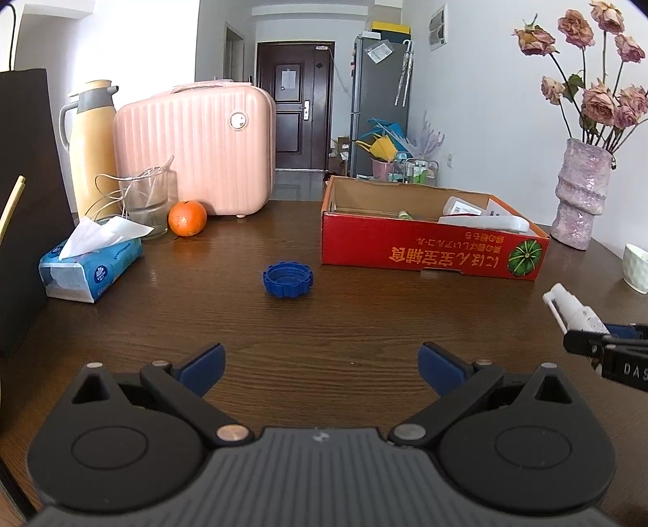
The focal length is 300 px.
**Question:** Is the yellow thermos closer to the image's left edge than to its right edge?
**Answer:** yes

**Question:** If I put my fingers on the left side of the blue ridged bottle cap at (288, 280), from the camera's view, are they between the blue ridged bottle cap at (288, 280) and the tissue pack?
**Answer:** yes

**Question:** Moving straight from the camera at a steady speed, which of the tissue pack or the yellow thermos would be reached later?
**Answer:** the yellow thermos

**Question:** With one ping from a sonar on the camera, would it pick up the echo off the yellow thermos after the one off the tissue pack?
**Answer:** yes

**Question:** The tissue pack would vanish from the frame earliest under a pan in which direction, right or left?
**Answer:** right

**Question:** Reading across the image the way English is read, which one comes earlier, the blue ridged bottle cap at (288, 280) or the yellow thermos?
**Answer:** the yellow thermos

